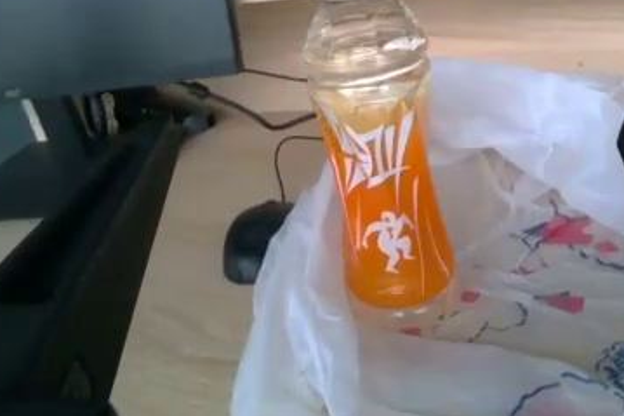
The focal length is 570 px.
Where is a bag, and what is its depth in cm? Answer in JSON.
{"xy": [558, 357], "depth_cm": 31.6}
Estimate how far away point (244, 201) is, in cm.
55.5
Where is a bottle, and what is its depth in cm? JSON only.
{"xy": [365, 56], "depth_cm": 28.5}
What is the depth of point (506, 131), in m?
0.466
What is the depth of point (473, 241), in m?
0.428
